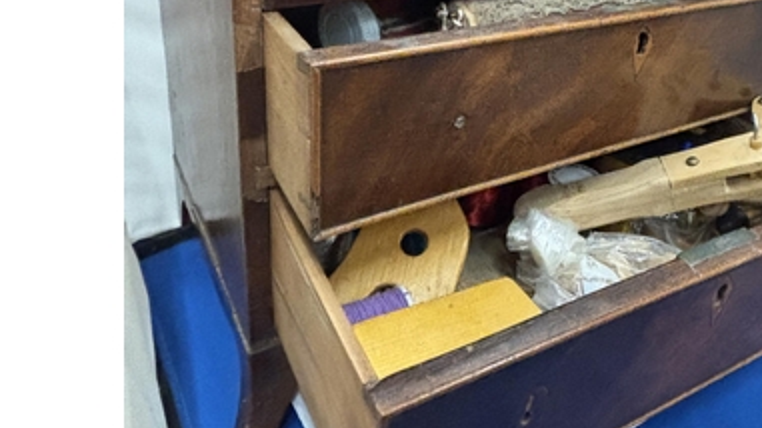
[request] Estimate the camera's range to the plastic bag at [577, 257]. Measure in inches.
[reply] 32.1 inches
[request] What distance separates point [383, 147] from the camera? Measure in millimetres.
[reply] 671 millimetres
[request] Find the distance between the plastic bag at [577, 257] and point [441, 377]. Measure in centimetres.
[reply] 22.1 centimetres
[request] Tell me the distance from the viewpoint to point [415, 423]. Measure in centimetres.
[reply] 61.4 centimetres
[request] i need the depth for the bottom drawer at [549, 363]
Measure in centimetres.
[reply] 66.6 centimetres
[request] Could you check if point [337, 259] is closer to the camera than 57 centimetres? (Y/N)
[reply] N
